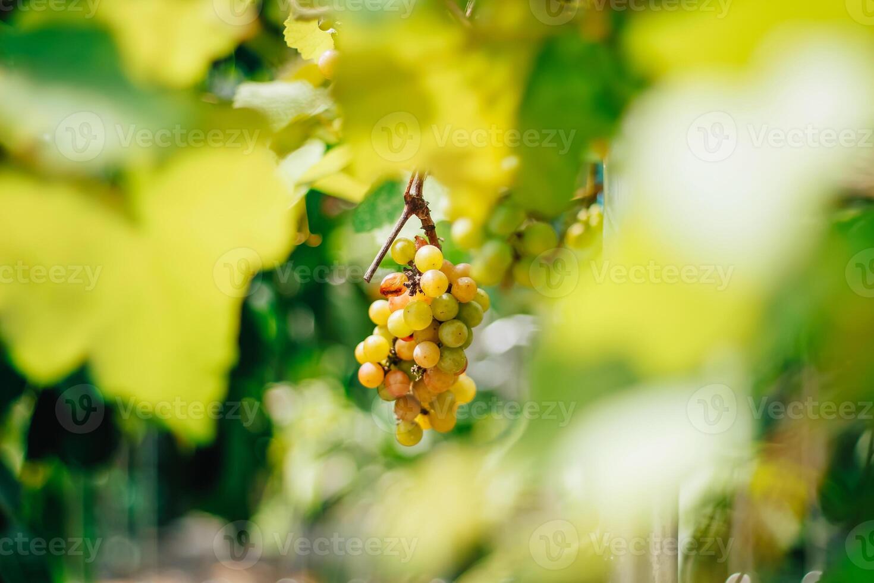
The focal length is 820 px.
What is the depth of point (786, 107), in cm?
22.7
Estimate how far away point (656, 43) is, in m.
0.246
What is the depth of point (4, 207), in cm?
33.7
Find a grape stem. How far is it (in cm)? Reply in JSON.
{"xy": [408, 212], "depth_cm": 46.2}
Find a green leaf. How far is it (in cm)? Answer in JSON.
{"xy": [379, 207], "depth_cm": 59.9}
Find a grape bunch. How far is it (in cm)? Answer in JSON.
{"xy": [423, 338], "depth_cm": 51.2}
